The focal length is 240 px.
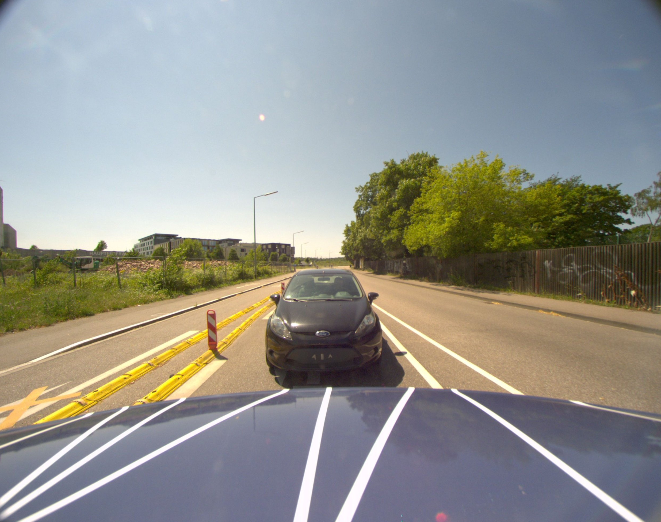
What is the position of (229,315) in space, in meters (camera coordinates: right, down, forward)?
(-3.50, 1.87, 8.34)

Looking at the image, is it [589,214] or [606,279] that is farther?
[589,214]

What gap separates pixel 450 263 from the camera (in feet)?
58.0

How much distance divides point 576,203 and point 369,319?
212 ft

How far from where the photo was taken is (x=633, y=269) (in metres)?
7.68

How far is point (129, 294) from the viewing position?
11.6 m

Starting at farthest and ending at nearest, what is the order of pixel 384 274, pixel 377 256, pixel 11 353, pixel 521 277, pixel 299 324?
pixel 377 256 > pixel 384 274 > pixel 521 277 > pixel 11 353 > pixel 299 324

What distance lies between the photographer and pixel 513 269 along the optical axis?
12215 mm

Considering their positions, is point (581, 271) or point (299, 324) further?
point (581, 271)

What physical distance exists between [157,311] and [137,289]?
5.03 m

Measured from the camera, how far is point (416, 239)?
55.5 feet

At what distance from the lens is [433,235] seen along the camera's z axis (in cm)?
1402

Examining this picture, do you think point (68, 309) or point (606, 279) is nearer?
point (68, 309)

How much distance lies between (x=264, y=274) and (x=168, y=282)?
664 inches

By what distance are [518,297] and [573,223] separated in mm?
58706

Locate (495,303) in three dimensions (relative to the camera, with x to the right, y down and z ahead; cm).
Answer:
(681, 174, 1004)

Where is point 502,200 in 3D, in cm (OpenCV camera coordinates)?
(1018, -357, 1453)

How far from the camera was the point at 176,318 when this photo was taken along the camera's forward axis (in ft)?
25.9

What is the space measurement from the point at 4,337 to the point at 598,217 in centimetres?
7338

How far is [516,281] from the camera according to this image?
12046mm

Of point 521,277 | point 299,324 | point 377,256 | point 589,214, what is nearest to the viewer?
point 299,324

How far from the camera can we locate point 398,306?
9.67 meters

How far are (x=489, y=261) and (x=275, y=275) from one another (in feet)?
80.4
